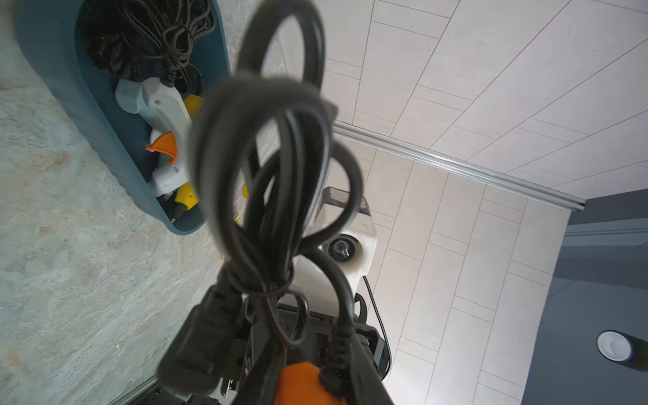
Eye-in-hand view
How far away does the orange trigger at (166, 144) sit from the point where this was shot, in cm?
About 24.4 cm
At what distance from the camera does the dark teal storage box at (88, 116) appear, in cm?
About 17.0 cm
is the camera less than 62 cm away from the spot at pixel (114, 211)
Yes
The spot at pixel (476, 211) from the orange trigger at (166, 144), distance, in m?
About 0.886 m
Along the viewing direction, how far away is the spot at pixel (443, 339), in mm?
About 729 mm
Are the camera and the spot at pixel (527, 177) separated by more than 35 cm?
Yes
